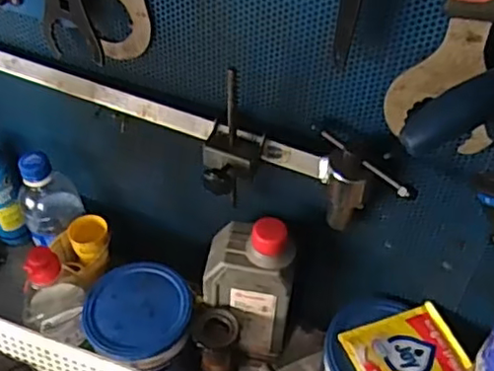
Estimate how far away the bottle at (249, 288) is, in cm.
59.5
